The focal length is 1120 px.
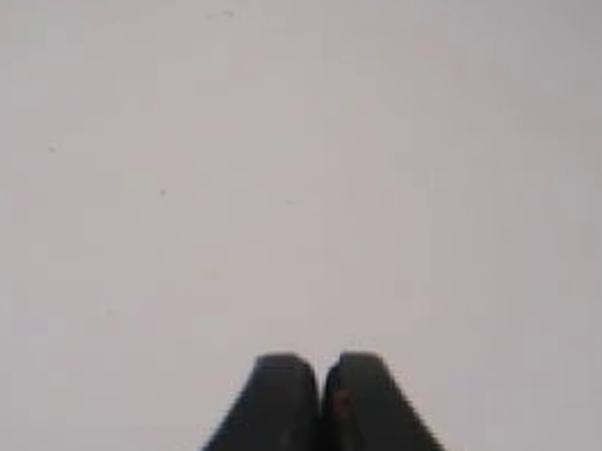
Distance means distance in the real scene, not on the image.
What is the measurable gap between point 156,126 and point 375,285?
148 mm

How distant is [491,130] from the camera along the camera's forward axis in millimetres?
506

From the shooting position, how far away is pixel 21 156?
1.594 ft

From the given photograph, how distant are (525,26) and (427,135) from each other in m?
0.13

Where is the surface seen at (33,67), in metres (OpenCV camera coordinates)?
(-0.132, -0.078, 0.552)

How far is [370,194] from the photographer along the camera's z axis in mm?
463

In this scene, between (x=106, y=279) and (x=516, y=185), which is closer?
(x=106, y=279)

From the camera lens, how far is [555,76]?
549 mm

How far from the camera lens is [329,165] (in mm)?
482

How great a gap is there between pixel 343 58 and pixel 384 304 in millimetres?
194

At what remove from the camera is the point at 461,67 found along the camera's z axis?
1.827 feet

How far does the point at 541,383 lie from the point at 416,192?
117 mm

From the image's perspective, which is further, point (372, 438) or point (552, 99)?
point (552, 99)

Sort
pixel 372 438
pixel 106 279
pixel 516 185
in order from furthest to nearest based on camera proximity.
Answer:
pixel 516 185 > pixel 106 279 > pixel 372 438

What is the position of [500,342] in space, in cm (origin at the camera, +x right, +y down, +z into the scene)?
(6.9, 4.0, 38.9)

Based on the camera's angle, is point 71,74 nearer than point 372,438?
No

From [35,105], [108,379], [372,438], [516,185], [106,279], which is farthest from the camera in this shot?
[35,105]

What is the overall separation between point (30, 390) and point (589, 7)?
15.24 inches

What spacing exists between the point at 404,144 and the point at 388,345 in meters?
0.13

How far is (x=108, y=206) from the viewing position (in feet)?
1.50

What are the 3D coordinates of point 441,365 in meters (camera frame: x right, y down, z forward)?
(0.047, 0.047, 0.380)

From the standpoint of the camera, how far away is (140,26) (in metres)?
0.59

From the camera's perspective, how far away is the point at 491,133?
504mm
